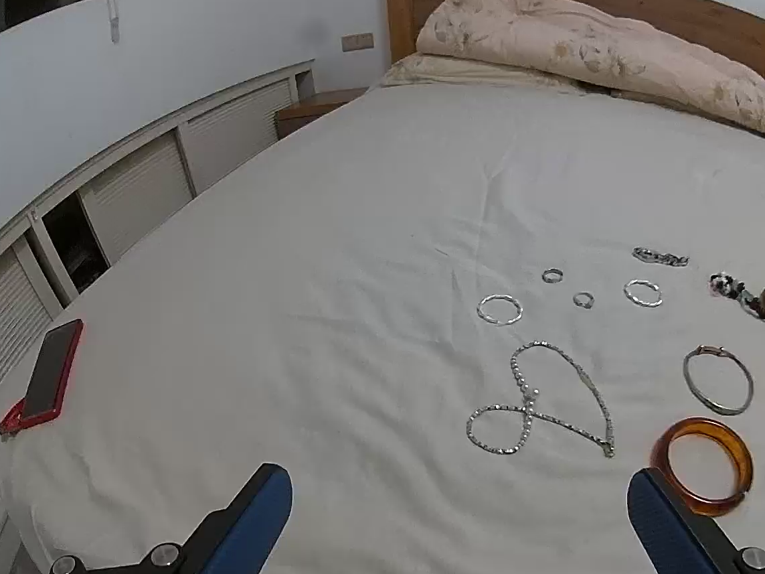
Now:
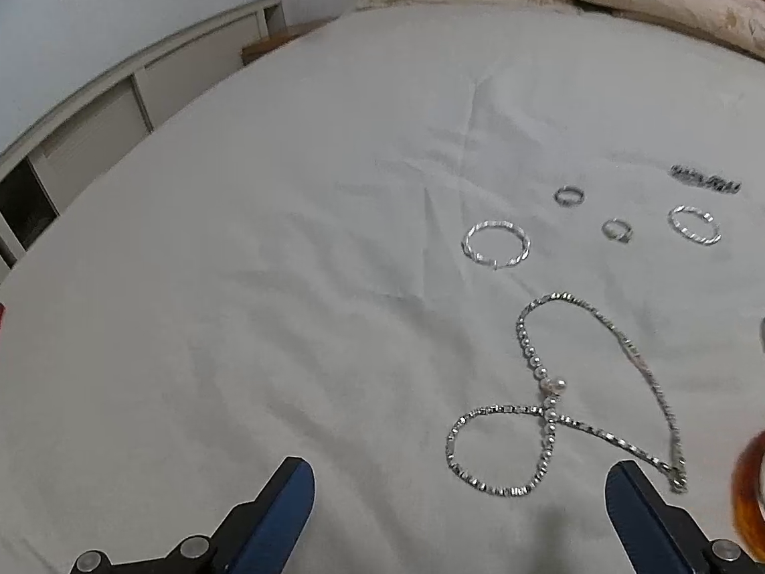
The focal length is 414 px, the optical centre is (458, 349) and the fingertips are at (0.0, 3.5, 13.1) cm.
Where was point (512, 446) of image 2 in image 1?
[506, 428]
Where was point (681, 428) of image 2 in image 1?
[613, 421]
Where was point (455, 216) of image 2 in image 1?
[472, 289]
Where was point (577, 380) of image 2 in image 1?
[548, 393]
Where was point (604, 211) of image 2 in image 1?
[576, 286]
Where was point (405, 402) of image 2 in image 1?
[441, 403]
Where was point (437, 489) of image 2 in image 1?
[461, 450]
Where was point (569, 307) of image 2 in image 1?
[546, 350]
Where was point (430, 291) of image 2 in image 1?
[456, 338]
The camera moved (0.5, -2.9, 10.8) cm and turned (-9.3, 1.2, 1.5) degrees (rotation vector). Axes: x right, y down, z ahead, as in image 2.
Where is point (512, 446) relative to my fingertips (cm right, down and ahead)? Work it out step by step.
Match in image 1: (506, 428)
Lens distortion: small
Corrected for the turn = (506, 428) rotated by (9.3, -1.2, -1.5) degrees = (498, 359)
Disparity in y = 359 − 446 = -87 px
Pixels from centre = 359 − 349 = 10 px
Depth = (focal length × move down − pixels from centre × move ahead) / disparity = (414 × (-2.9) − 10 × 10.8) / (-87) = (-1200.6 − 108) / (-87) = -1308.6 / (-87) = 15.0 cm
Right of the camera = (x − centre x) × depth / focal length = (512 − 458) × 15.0 / 414 = 2.0 cm
Down from the camera = (y − centre y) × depth / focal length = (446 − 349) × 15.0 / 414 = 3.5 cm
Offset = (right, down, depth) − fingertips = (2.0, 3.5, 15.0) − (0.0, 3.5, 13.1) = (2.0, 0.0, 1.9) cm
If I closed now, would that point be between the fingertips? no
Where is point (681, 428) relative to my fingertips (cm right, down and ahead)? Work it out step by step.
Match in image 1: (613, 421)
Lens distortion: too large to triangulate
Depth by eye ≈ 15.1 cm
Right of the camera ≈ 9.2 cm
Down from the camera ≈ 3.2 cm
Offset = (right, down, depth) − fingertips = (9.2, 3.2, 15.1) − (0.0, 3.5, 13.1) = (9.2, -0.3, 2.0) cm
If I closed now, would that point be between the fingertips? no
